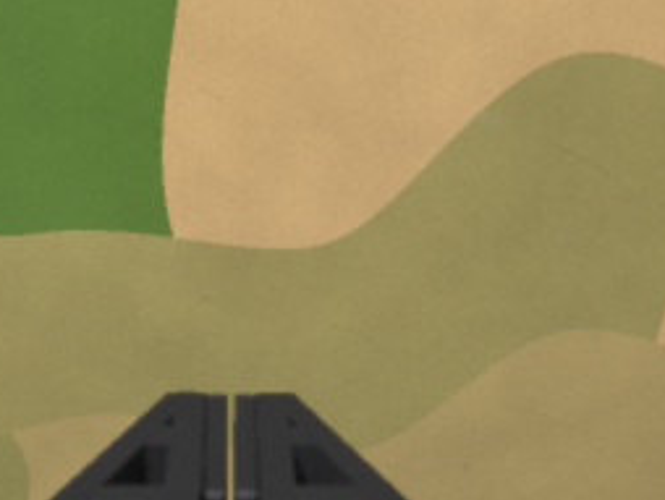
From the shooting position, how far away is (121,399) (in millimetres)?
167

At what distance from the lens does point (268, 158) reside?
0.15 metres

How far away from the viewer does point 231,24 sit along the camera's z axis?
5.66 inches

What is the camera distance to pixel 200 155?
0.495 feet

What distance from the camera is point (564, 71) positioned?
15.5 centimetres

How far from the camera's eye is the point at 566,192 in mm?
164

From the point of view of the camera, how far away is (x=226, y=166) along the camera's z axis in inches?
6.00

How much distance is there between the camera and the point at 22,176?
0.484 ft

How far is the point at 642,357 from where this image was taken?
0.18 meters
